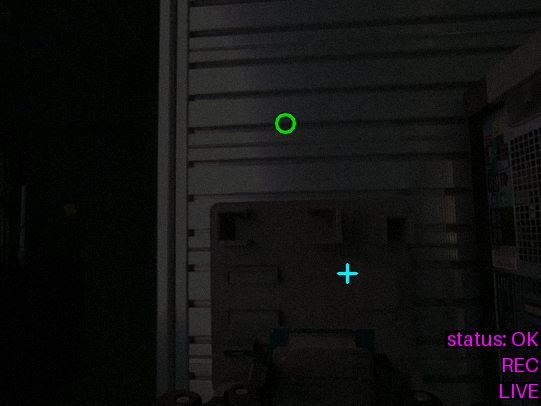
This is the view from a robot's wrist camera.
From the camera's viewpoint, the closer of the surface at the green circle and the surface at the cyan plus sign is the surface at the cyan plus sign.
